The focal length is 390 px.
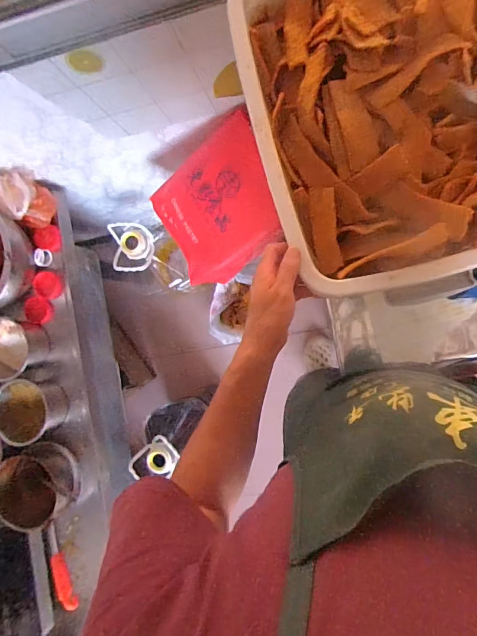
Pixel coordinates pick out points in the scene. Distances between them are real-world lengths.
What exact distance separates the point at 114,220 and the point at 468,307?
3.465 feet

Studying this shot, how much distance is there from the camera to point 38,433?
0.99 metres

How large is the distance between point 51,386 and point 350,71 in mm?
953

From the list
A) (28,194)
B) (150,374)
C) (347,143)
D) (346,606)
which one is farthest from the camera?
(150,374)

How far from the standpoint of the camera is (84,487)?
103.0cm

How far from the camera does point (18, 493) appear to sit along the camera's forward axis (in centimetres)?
99.6

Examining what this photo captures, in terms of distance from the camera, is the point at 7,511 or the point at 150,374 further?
the point at 150,374

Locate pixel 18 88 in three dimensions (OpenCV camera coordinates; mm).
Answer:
(-365, -382, 681)

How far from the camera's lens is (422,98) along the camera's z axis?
1.409ft

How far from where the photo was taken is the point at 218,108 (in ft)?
2.63

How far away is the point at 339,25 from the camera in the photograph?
17.42 inches

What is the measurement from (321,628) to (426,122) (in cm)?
48.2

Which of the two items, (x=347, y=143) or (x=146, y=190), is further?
(x=146, y=190)

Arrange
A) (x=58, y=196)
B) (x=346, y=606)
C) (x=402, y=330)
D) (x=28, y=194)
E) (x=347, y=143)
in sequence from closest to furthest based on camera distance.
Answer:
(x=346, y=606)
(x=347, y=143)
(x=402, y=330)
(x=28, y=194)
(x=58, y=196)

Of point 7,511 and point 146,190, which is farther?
point 146,190

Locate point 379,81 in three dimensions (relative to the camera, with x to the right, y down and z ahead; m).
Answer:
(0.163, -0.272, 0.443)

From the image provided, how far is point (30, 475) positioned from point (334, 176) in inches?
38.85

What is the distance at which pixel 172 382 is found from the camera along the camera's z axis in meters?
1.58

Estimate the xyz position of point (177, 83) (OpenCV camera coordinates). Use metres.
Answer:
(-0.110, -0.432, 0.735)

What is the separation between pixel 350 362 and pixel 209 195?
1.520ft

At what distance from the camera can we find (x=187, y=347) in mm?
1590

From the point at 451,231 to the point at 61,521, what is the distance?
1.05m

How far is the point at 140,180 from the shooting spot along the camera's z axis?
1.10 metres
